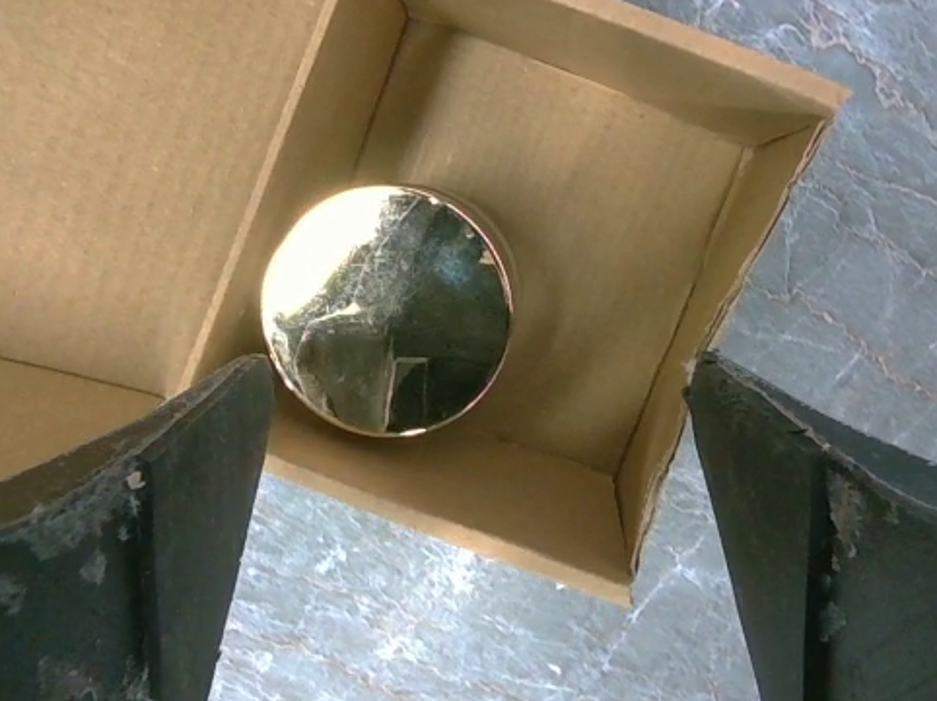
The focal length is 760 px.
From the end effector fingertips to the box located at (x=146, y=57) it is 3.5 in.
